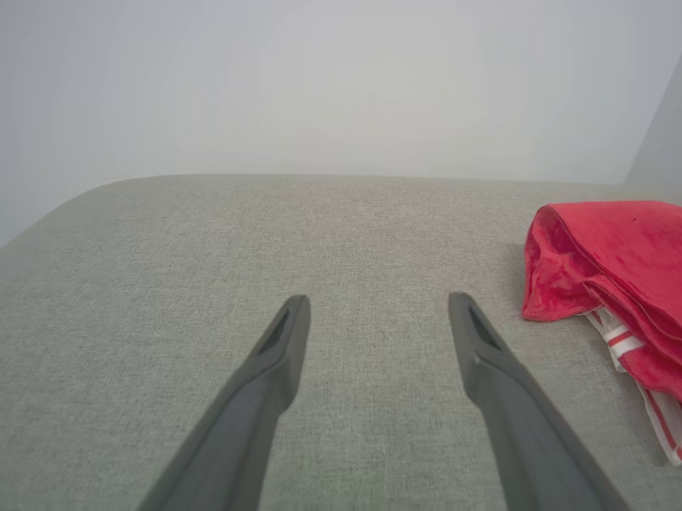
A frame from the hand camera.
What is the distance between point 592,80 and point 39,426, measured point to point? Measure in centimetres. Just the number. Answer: 81.3
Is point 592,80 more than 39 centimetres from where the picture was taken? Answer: Yes.
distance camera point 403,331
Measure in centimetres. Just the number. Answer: 22.5
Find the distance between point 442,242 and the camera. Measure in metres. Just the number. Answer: 0.299
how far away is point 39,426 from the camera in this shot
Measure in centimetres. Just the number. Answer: 19.6
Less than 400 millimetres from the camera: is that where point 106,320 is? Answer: Yes.
